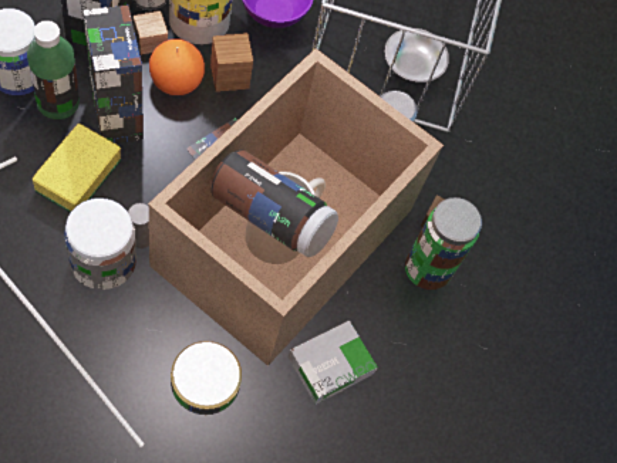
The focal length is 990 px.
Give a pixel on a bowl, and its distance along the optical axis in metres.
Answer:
(415, 57), 1.457 metres

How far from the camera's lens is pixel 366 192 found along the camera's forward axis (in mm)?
1345

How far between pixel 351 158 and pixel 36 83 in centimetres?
42.3

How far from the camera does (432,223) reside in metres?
1.181

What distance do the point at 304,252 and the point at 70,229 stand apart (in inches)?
11.06

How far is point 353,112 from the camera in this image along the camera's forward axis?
4.103ft

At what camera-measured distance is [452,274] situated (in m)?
1.271

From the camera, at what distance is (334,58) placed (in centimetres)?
144.1

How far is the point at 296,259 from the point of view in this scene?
1.286 meters

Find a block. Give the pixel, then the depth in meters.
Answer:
(149, 31), 1.370 meters

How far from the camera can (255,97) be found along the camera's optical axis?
1.393 meters

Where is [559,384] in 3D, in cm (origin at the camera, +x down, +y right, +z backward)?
(19.5, 32.0, -126.1)

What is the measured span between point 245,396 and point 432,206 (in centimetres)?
35.7

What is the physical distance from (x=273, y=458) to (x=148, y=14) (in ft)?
2.095

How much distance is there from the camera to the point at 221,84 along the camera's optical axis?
1.375 metres

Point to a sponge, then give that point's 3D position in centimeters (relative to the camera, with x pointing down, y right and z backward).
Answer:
[77,168], at (-8.2, -29.7, -126.6)

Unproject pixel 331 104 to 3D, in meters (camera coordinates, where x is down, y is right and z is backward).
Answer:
(-0.162, 0.030, -1.269)
